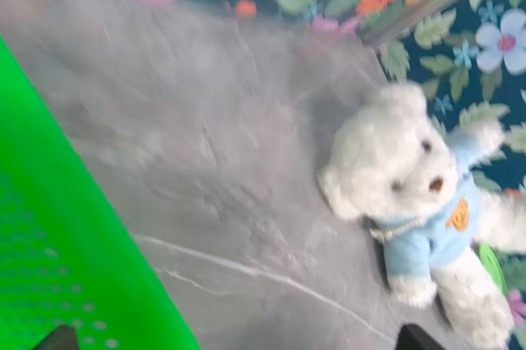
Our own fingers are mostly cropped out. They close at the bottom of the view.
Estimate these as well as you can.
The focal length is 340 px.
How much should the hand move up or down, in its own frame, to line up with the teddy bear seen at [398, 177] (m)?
For the arm to point straight at the teddy bear seen at [398, 177], its up/down shift in the end effector's frame is 0.087 meters down.
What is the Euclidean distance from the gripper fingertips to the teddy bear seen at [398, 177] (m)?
The teddy bear lies roughly 0.284 meters from the fingertips.
